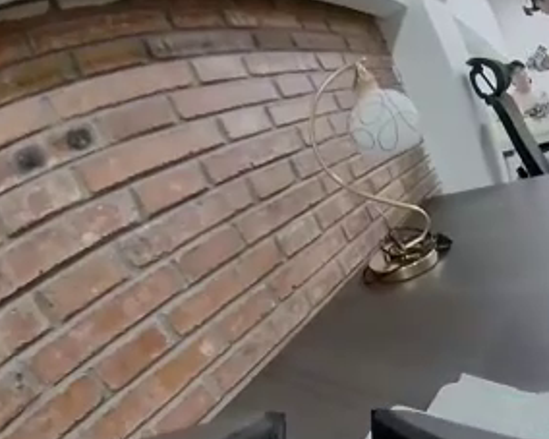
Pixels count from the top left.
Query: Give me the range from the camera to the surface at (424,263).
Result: Approximately 51.0 cm.
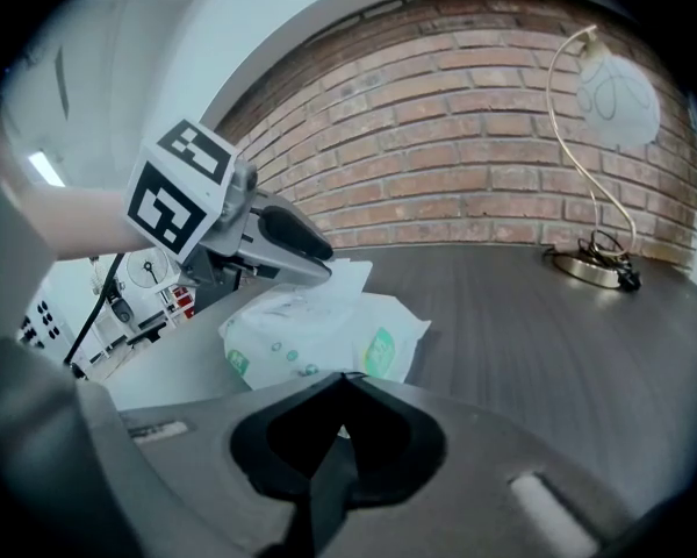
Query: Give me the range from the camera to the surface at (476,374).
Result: Approximately 10.7 cm.
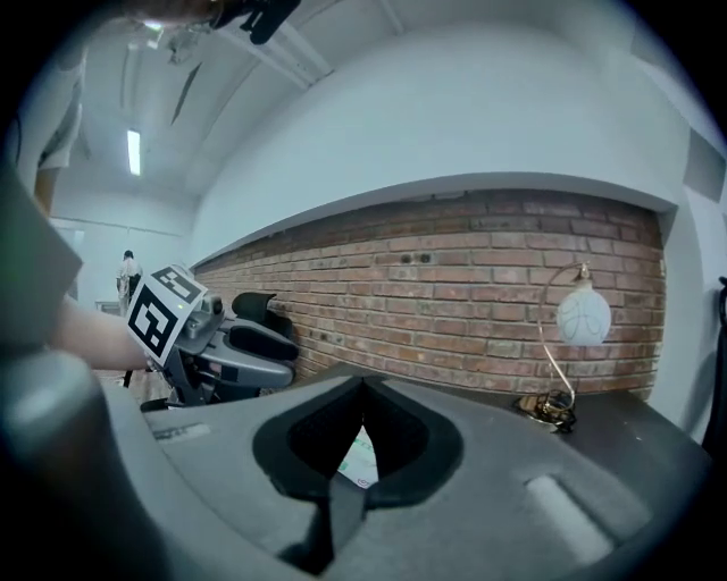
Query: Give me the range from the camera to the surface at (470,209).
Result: Approximately 52.6 cm.
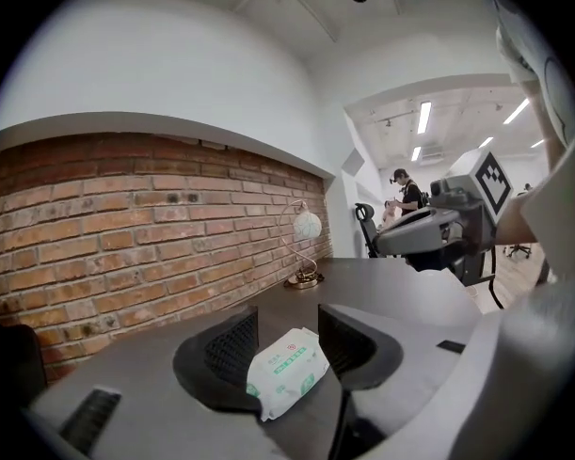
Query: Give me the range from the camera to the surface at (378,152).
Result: Approximately 362.2 cm.
